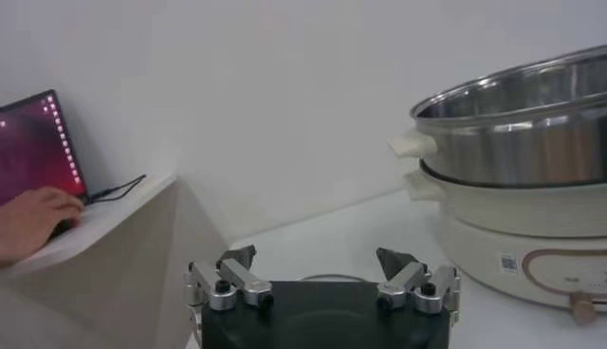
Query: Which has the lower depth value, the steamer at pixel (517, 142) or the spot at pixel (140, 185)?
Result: steamer at pixel (517, 142)
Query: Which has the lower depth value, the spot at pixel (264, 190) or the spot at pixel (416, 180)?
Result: spot at pixel (416, 180)
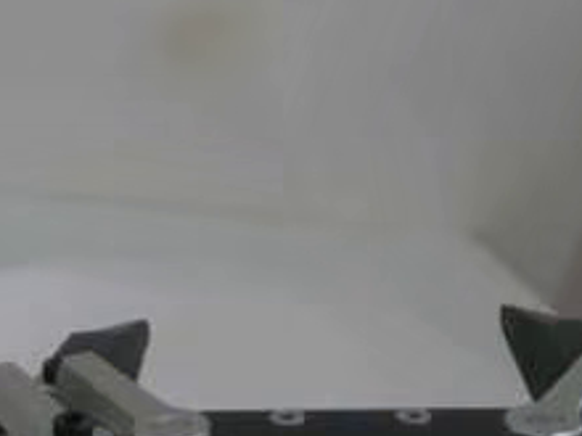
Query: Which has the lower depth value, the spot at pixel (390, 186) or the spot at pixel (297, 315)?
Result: spot at pixel (297, 315)
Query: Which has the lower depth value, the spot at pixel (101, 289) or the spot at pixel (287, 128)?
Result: spot at pixel (101, 289)
